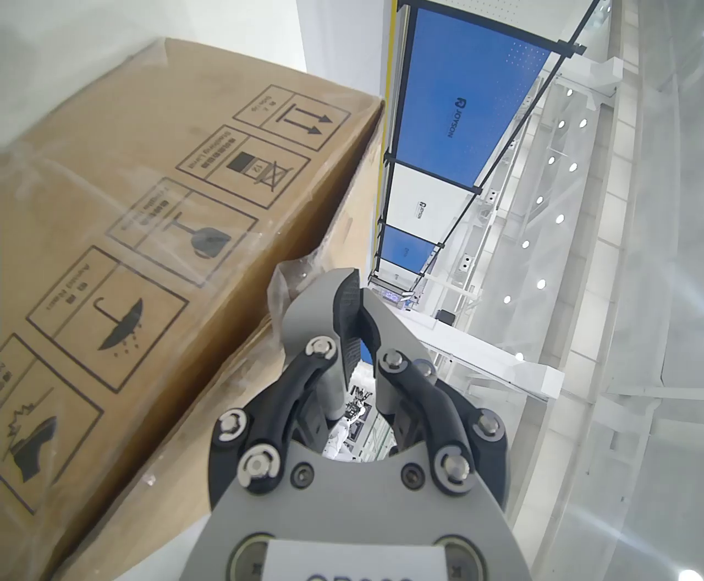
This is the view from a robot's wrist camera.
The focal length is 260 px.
[request] What's the distance to the spot at pixel [258, 414] from the camera position?
Options: 5 centimeters | 7 centimeters
[reply] 7 centimeters
[request] In three-dimensional space, how far apart are the spot at pixel [258, 414] and the spot at pixel [428, 376]?
Options: 2 centimeters | 5 centimeters
[reply] 5 centimeters
[request] From where the camera sits, does the spot at pixel [620, 425] lie nearer than the spot at pixel [428, 376]?
Options: No | Yes
[reply] No
